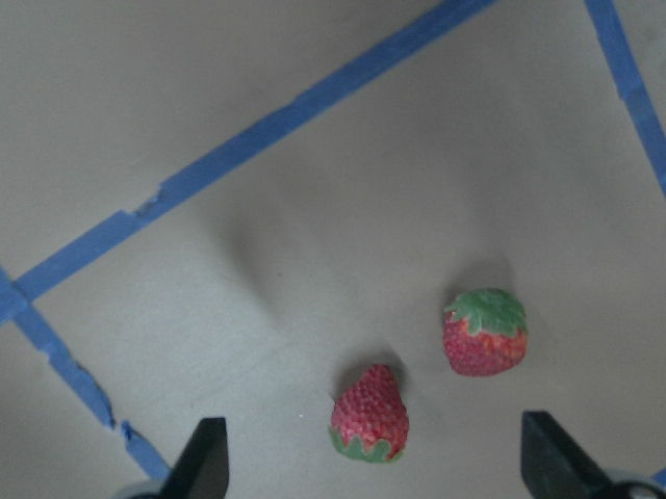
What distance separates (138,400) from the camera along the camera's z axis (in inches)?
7.68

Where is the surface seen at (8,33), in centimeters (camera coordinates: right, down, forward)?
(-11.0, -7.4, 16.2)

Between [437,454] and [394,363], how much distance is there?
1.95 inches

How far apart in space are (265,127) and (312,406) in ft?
0.38

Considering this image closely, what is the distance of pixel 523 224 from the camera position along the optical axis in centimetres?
19.7

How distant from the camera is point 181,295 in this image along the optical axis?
0.19 meters

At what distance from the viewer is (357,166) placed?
0.605ft

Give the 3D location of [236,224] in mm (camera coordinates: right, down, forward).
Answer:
(-37, -10, 184)

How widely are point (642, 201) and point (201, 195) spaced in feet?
0.58

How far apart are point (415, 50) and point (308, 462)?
0.570ft

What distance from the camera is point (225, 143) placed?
0.18 metres

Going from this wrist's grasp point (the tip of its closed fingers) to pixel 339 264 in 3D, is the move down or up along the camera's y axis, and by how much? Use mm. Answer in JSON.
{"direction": "up", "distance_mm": 52}

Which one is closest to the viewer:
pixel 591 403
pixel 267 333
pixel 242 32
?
pixel 242 32

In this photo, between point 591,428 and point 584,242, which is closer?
point 584,242

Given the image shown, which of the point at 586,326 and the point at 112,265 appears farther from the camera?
the point at 586,326

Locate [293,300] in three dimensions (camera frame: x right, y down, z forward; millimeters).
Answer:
(-16, 20, 193)

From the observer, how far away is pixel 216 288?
0.19 meters

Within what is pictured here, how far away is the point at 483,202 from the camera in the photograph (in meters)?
0.19

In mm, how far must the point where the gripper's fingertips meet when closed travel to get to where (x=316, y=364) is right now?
46

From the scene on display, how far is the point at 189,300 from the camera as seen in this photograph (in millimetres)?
189

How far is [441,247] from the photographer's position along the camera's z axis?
19.5 cm

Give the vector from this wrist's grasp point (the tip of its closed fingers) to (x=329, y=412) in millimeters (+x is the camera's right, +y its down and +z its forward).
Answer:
(-14, 11, 46)

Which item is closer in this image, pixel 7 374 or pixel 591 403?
pixel 7 374

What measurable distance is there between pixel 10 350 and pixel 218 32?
0.470 ft

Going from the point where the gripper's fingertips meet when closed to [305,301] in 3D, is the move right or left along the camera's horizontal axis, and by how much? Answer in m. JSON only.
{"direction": "left", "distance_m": 0.024}

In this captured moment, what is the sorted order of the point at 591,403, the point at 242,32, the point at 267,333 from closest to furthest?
the point at 242,32 → the point at 267,333 → the point at 591,403

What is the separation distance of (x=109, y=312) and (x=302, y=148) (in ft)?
0.32
